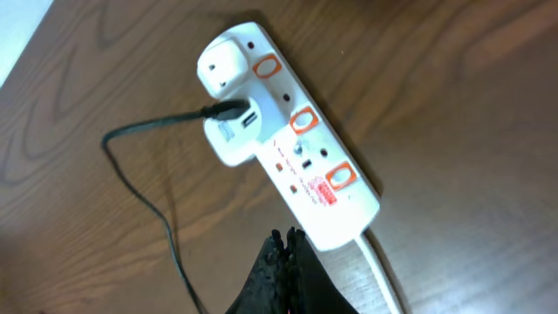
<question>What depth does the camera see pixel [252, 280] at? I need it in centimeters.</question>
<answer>6.7 cm</answer>
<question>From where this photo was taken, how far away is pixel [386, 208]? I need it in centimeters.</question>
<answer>24.2 cm</answer>
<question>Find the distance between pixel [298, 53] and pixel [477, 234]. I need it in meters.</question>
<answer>0.208 m</answer>
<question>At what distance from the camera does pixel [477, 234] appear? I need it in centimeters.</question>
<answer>21.9 cm</answer>
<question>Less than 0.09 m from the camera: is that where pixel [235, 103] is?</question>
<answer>no</answer>
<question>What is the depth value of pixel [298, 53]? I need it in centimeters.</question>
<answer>25.3 cm</answer>
